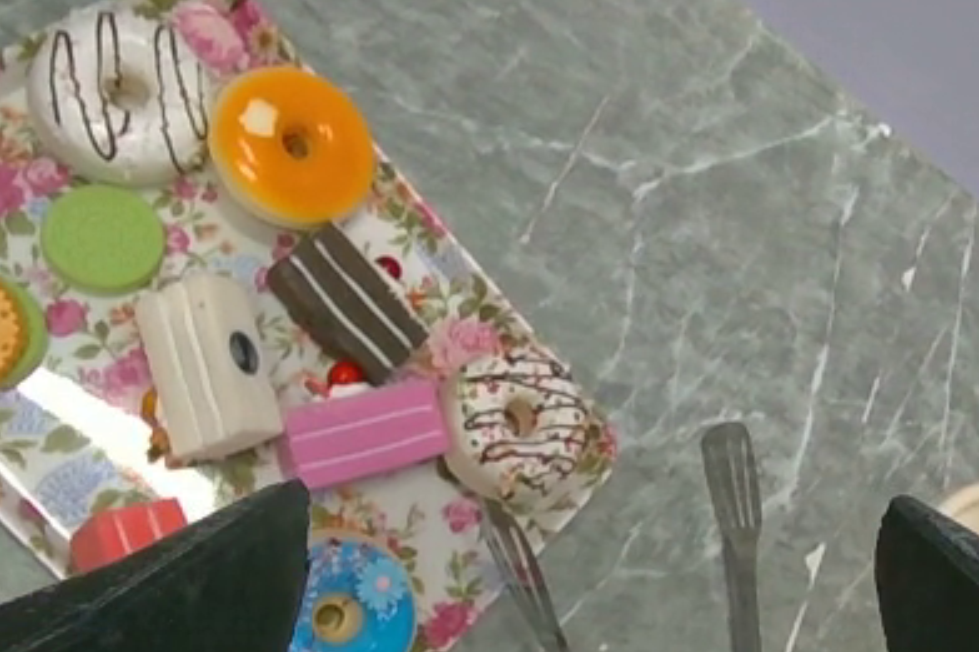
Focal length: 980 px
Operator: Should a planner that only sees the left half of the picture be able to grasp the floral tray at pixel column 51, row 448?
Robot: yes
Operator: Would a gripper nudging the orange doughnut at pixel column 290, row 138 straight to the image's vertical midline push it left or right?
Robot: right
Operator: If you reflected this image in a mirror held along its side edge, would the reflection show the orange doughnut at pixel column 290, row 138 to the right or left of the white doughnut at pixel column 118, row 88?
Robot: left
